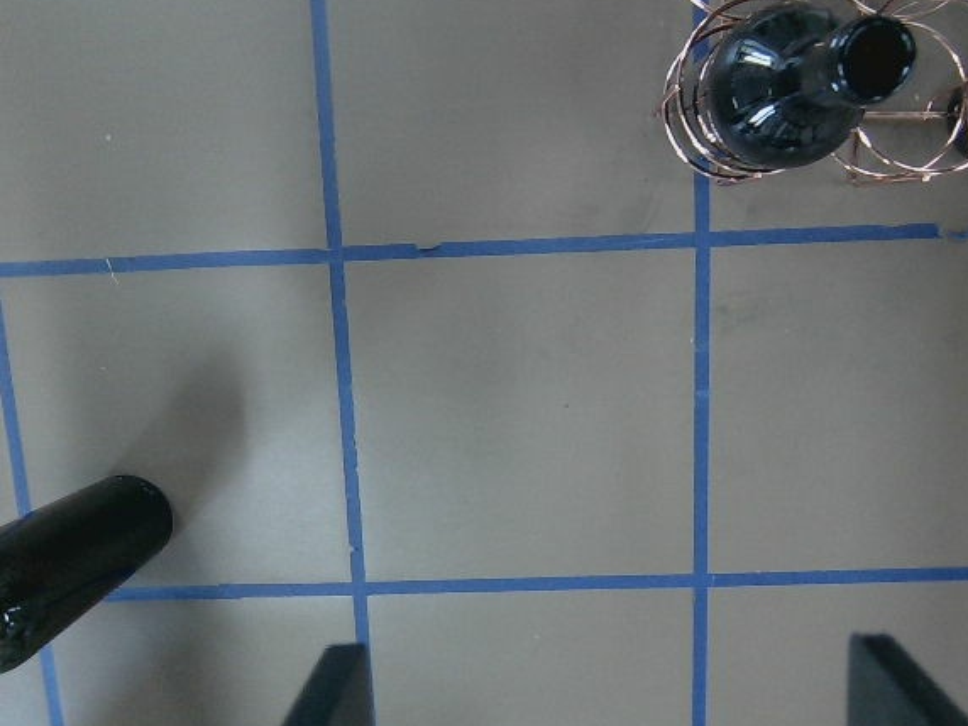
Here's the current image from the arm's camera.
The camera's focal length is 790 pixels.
Q1. Lateral offset, tool tip to the bottle at (x=70, y=552) in metres?
A1. left by 0.289 metres

Q2. What's the depth of the bottle at (x=70, y=552) in this frame in metres?
A2. 0.456 metres

